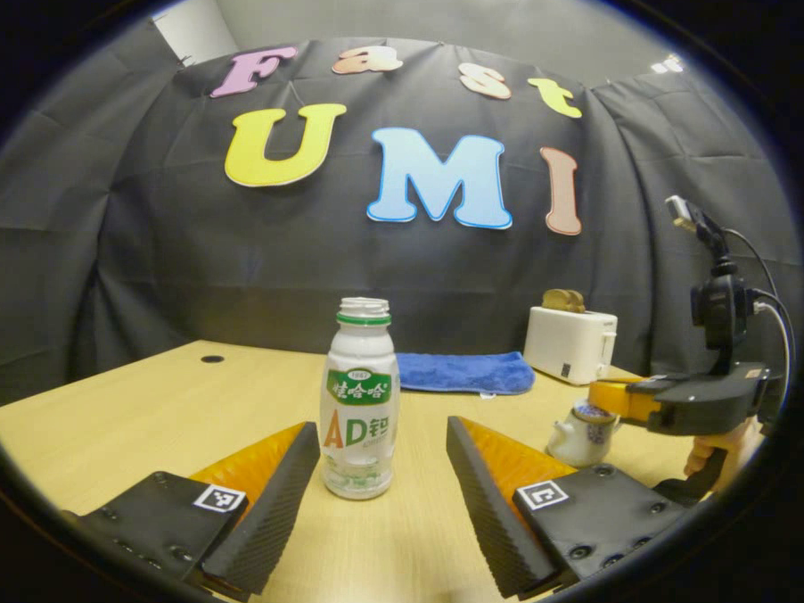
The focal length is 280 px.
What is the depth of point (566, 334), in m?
0.531
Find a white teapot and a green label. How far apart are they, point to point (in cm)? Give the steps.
White teapot: at (584, 432), depth ≈ 20.3 cm
Green label: at (358, 387), depth ≈ 19.9 cm
Offset in the image plane ≈ 24.0 cm
Depth offset = 20.3 − 19.9 = 0.4 cm
Distance = √(offset in the image plane² + depth offset²) = √(24.0² + 0.4²) = 24.0 cm
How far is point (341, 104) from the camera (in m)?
0.663
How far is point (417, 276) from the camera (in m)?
0.686
